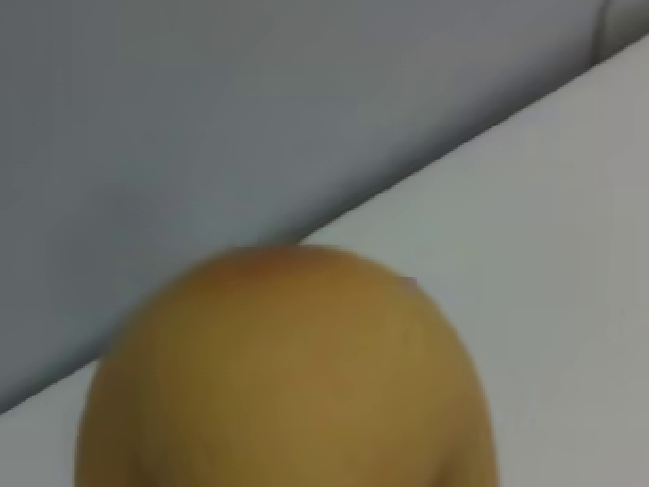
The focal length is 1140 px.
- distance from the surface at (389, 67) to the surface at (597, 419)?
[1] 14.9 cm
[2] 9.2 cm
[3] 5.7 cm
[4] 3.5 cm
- [1] 14.9 cm
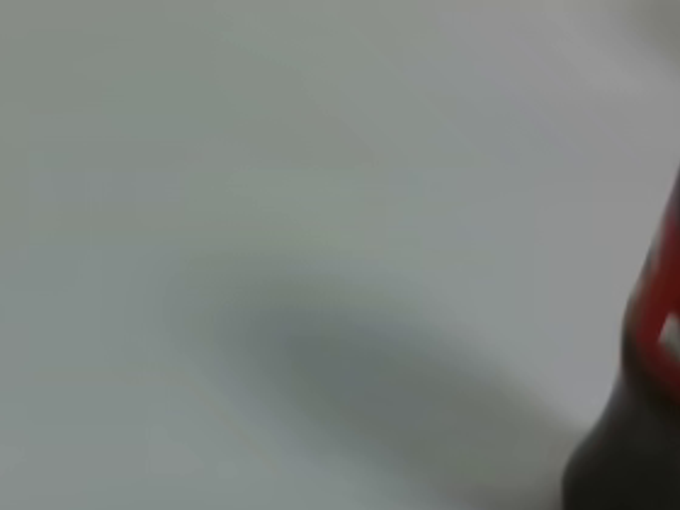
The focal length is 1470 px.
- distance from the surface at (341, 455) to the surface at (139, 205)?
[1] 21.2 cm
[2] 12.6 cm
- [2] 12.6 cm
